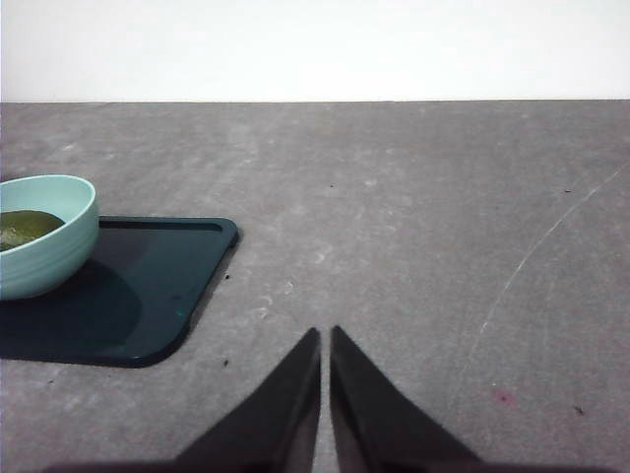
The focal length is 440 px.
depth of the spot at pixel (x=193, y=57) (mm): 701
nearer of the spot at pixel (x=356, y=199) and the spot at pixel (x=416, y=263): spot at pixel (x=416, y=263)
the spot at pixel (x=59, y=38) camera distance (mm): 719
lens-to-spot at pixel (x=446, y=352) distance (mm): 266
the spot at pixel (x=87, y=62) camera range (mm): 733
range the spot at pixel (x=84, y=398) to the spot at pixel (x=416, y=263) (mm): 236
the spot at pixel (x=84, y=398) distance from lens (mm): 254
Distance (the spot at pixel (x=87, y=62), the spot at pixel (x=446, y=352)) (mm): 746
